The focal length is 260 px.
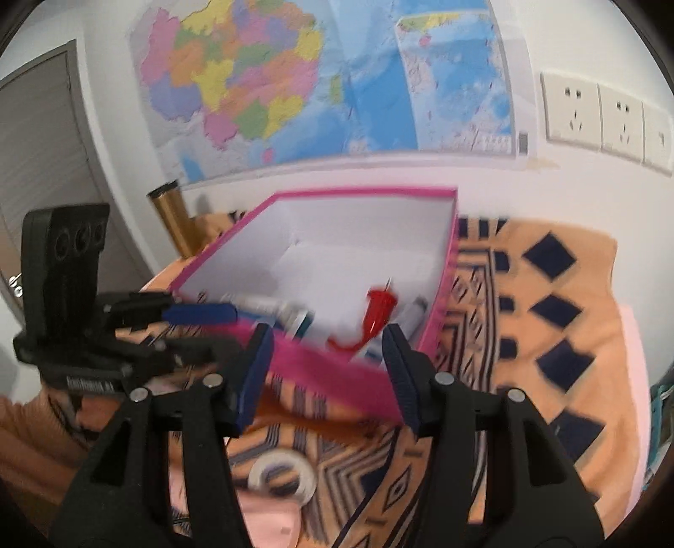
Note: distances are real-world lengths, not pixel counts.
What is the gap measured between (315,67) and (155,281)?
0.569 metres

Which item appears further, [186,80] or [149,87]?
[149,87]

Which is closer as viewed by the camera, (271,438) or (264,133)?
(271,438)

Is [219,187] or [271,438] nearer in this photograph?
[271,438]

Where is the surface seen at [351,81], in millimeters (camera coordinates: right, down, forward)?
(34, -250, 289)

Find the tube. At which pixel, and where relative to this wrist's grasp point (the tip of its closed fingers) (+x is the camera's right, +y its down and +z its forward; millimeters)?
[415,316], offset (90, 17, 122)

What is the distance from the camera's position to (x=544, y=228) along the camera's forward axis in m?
0.246

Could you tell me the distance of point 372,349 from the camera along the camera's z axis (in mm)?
233

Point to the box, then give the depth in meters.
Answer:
[358,246], 0.408 meters

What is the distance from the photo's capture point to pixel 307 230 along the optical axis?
444 mm

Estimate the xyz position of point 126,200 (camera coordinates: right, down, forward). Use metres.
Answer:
(-1.125, -0.363, 1.103)

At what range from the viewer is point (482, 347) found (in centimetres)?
22.2

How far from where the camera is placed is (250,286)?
0.397 meters

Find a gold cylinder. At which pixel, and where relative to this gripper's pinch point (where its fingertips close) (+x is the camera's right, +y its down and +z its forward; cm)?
[173,219], offset (-35.7, -14.1, 39.3)

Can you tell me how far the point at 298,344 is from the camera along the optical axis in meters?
0.164

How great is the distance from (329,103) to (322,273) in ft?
0.835

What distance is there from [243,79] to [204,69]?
13.1 centimetres

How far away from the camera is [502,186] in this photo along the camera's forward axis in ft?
0.885

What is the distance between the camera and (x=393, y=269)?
0.349 metres

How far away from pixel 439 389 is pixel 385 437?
156 mm
